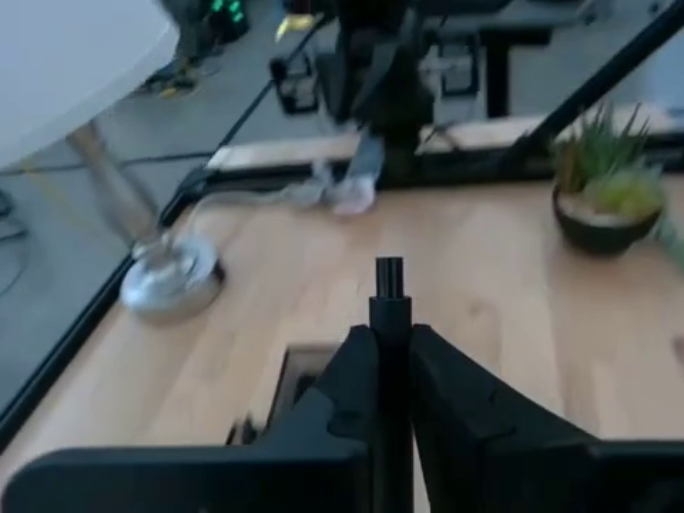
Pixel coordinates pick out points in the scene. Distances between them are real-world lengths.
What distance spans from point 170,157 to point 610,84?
9.892 feet

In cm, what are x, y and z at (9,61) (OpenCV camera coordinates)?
(-23.4, -13.7, 32.2)

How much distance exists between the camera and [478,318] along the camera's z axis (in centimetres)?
46.3

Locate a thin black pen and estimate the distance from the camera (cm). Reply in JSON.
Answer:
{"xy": [389, 305], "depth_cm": 10.3}

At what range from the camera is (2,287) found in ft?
7.534

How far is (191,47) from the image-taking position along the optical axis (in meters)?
4.489

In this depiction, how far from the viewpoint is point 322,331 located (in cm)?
49.4

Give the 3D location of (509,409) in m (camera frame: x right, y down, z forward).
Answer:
(0.024, 0.022, 0.066)

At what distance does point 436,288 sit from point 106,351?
393 mm

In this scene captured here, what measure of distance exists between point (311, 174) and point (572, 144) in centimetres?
37.0

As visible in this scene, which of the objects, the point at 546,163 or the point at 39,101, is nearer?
the point at 39,101

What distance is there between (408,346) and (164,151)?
342.2 cm

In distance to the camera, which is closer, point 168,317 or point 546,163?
point 168,317

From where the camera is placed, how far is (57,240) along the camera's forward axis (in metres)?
2.535

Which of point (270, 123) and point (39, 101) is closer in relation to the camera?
point (39, 101)

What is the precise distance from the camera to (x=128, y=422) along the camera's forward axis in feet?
1.506

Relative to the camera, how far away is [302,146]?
81.4cm

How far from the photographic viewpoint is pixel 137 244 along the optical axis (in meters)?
0.537
